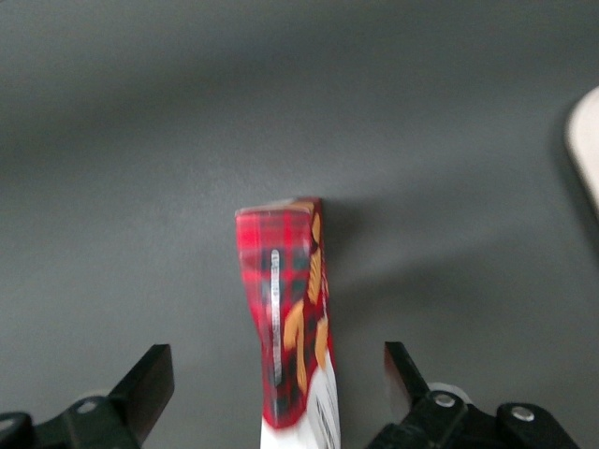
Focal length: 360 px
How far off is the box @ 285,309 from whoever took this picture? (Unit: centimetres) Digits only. 17.8
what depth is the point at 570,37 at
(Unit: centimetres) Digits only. 27.2
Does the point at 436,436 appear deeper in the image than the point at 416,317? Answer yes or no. No
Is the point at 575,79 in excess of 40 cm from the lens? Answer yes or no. No
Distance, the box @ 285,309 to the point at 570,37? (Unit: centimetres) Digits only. 29.4
